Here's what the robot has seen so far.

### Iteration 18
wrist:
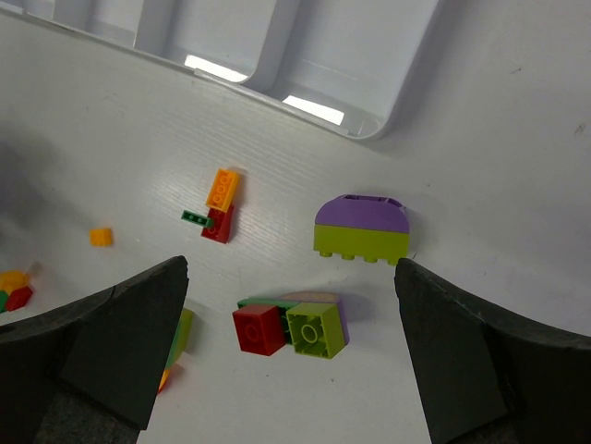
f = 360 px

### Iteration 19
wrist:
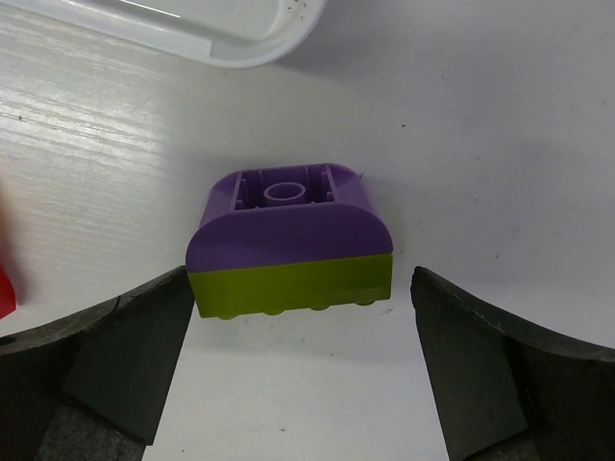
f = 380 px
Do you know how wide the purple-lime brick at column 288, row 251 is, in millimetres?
59 millimetres.
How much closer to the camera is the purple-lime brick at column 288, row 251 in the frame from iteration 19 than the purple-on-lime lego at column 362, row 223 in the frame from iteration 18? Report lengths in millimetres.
129 millimetres.
